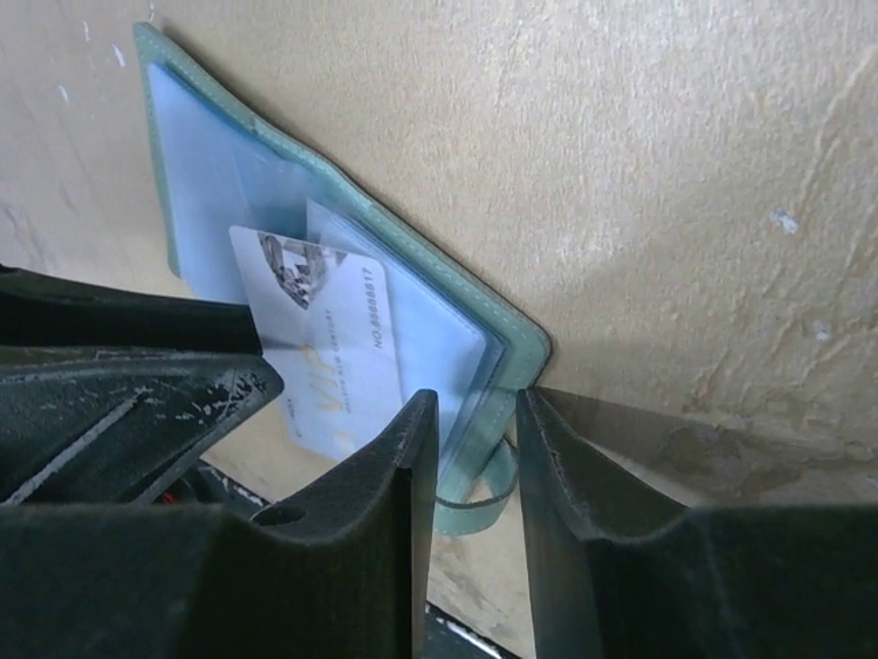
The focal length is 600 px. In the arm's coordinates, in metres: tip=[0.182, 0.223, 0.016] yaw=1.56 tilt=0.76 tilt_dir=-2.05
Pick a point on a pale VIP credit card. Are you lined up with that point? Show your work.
Pale VIP credit card: pixel (316, 287)
Where the gripper would land if lowered straight down: (479, 397)
Offset right in the picture ≈ -0.051 m
Offset up in the picture ≈ 0.017 m
Picture right, in the arm's axes = (cos(yaw), sin(yaw)) = (cos(1.56), sin(1.56)) = (0.011, 1.000)
Picture up, in the arm's axes = (-sin(yaw), cos(yaw)) = (-1.000, 0.011)
Move = offset right × picture right + offset up × picture up = -0.051 × (0.011, 1.000) + 0.017 × (-1.000, 0.011) = (-0.018, -0.051) m
New position = tip + move = (0.182, 0.223) + (-0.018, -0.051) = (0.164, 0.172) m
Distance to move = √((-0.018)² + (-0.051)²) = 0.054 m
Lined up (within 0.02 m)? 0.054 ≥ 0.02, so no
